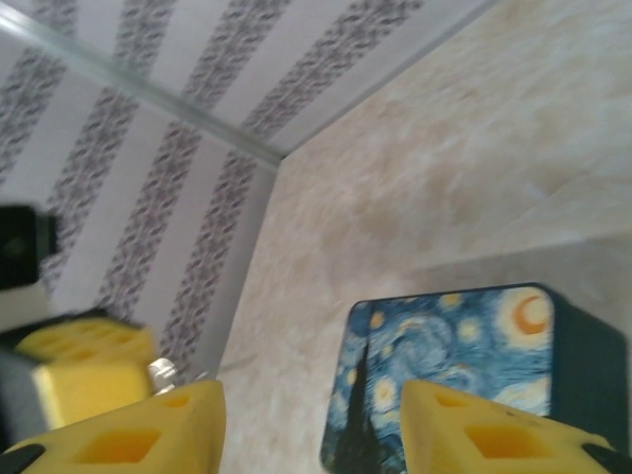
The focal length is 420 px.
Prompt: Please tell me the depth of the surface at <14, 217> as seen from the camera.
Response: 19.3 cm.

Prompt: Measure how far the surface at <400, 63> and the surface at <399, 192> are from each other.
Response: 24.7 cm.

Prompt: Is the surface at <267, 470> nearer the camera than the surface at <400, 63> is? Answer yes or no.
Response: Yes.

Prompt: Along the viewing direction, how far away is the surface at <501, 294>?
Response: 22.9 cm.

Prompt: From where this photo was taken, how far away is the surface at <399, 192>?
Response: 48.5 cm.

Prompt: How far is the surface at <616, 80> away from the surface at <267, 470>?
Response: 51.8 cm.

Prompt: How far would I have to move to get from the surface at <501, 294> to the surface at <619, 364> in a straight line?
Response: 7.4 cm.

